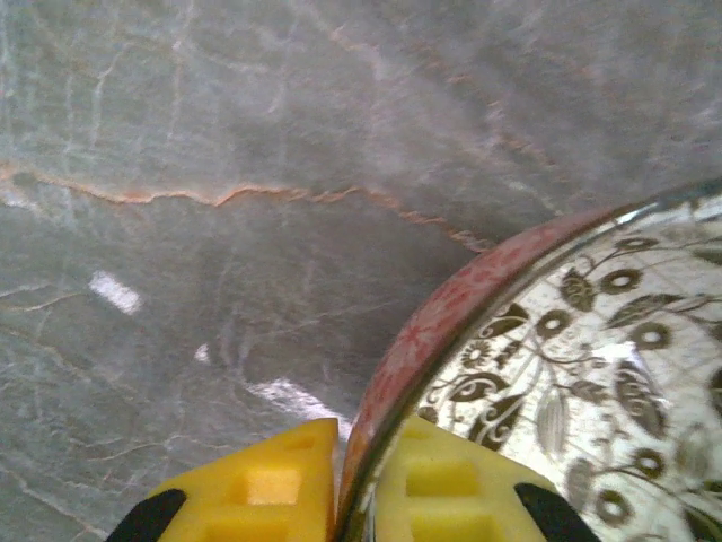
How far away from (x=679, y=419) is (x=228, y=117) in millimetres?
135

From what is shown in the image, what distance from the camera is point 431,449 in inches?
2.89

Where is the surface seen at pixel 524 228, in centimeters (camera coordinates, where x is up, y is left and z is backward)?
(1.1, -4.4, -11.6)

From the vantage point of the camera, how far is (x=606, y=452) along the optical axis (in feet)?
0.391

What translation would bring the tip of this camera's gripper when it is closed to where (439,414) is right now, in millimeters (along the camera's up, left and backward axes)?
(-2, -20, -20)

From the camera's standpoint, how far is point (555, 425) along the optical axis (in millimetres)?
118

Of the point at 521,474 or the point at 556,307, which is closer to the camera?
the point at 521,474

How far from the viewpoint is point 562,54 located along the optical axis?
0.349ft

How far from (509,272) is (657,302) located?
0.200ft

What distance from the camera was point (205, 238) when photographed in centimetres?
10.6

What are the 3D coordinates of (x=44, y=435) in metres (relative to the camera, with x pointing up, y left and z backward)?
(-0.042, 0.080, -0.114)

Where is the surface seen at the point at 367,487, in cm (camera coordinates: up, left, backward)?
(-3.1, -0.2, -6.4)

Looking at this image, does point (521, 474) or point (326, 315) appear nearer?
point (521, 474)

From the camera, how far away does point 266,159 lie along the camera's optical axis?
104 millimetres

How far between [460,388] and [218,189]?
77 mm

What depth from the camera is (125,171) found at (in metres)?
0.101

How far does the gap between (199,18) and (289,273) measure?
60 mm

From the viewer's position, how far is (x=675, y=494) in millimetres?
116

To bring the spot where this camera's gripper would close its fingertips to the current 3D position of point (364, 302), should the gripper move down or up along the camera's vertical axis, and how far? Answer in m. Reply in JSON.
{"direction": "up", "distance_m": 0.027}

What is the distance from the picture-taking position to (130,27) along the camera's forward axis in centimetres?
9.4

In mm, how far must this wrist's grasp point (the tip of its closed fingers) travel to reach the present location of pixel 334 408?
29

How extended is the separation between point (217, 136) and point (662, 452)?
139 mm

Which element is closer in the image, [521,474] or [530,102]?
[521,474]

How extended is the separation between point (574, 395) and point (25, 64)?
151mm

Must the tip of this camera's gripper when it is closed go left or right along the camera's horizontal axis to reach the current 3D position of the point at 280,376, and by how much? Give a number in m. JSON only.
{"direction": "left", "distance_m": 0.021}
